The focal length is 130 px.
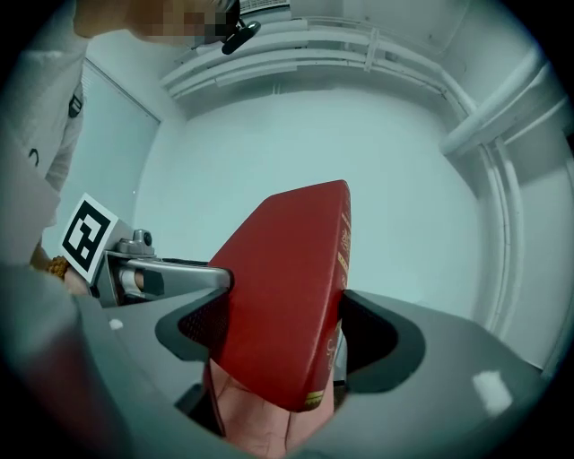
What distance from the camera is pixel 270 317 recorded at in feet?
0.243

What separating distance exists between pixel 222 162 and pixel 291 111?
71.6cm

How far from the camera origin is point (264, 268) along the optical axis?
105mm

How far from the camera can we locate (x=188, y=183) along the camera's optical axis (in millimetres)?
985

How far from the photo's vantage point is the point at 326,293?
0.239 feet

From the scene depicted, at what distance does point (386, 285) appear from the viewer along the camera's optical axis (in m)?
0.729

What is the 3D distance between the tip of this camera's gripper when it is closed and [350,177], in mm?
920

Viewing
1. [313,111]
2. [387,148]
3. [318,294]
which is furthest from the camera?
[313,111]

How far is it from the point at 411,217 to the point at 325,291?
1.083m

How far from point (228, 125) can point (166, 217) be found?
39.30 inches

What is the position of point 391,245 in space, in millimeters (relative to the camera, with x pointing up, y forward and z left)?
(-122, 749, -688)

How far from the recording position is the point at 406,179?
2.509ft

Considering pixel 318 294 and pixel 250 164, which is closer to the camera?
pixel 318 294

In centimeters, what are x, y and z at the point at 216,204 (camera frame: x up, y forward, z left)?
(16.0, 92.4, 51.1)

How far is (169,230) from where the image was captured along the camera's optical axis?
961 millimetres

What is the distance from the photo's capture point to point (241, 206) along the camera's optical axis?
35.33 inches

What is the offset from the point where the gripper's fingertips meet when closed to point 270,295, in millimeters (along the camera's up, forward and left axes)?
(5, -19, 4)

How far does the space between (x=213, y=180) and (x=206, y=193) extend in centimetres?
11.3

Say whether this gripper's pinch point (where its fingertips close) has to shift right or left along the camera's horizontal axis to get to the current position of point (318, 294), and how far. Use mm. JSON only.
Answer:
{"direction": "right", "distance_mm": 27}

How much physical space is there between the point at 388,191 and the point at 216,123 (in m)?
1.585

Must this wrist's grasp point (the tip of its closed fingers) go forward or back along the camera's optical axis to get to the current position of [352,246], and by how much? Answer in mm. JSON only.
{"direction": "forward", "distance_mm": 679}

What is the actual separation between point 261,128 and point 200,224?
90.1 centimetres

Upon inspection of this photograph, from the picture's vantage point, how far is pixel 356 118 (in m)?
0.854

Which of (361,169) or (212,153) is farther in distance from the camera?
(212,153)

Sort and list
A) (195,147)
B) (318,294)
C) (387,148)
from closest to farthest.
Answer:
(318,294), (387,148), (195,147)

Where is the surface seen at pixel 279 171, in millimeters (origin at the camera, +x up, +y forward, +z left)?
(378, 891, 47)
